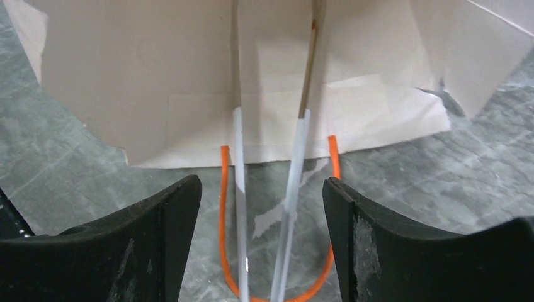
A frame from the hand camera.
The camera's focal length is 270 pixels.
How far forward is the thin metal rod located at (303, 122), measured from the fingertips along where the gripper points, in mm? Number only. 59
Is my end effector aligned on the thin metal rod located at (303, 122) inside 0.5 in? No.
